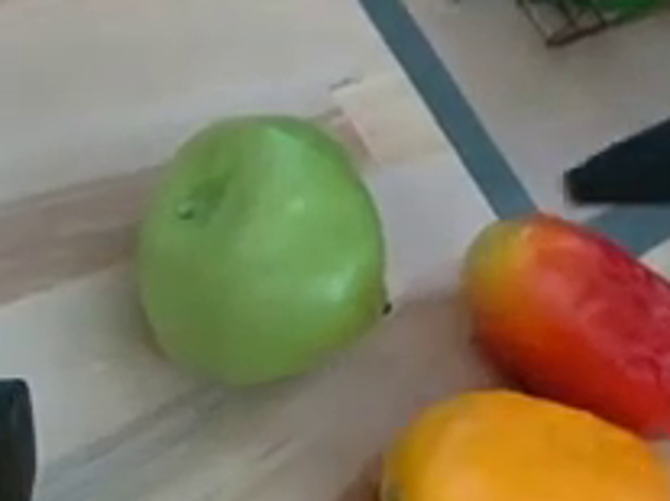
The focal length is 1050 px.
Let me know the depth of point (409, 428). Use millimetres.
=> Approximately 318 mm.
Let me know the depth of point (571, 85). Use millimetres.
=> Approximately 521 mm.
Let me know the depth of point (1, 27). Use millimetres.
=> Approximately 333 mm.
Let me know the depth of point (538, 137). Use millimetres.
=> Approximately 484 mm.
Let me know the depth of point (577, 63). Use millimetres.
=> Approximately 538 mm.
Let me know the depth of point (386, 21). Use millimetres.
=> Approximately 458 mm.
